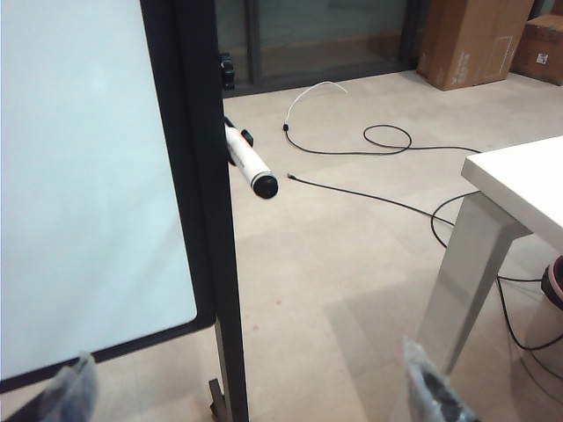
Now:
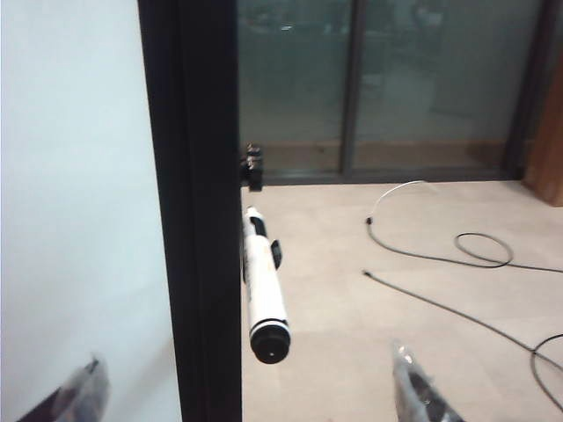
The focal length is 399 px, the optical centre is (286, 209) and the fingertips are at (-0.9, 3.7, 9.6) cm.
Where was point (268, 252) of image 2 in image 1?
[242, 137]
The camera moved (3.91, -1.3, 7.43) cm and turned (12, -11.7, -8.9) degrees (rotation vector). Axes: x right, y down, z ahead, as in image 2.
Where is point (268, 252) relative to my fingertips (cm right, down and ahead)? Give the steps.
In image 1: (242, 137)
Lens distortion: small
With the camera's turn undone = (242, 137) rotated by (-12, 11.7, 8.9) degrees = (329, 222)
Disparity in x = 329 - 268 = 61 px
Pixels from centre = 329 - 286 = 43 px
Depth = (focal length × move right - pixels from centre × move ahead) / disparity = (399 × 3.91 - 43 × 7.43) / 61 = (1560.09 - 319.49) / 61 = 1240.6 / 61 = 20.3 cm
Right of the camera = (x - centre x) × depth / focal length = (268 - 286) × 20.3 / 399 = -0.9 cm
Down from the camera = (y - centre y) × depth / focal length = (252 - 209) × 20.3 / 399 = 2.2 cm
From the fingertips = (right, down, depth) - fingertips = (-0.9, 2.2, 20.3) - (-0.9, 3.7, 9.6) = (0.0, -1.5, 10.7) cm
Between the fingers? no
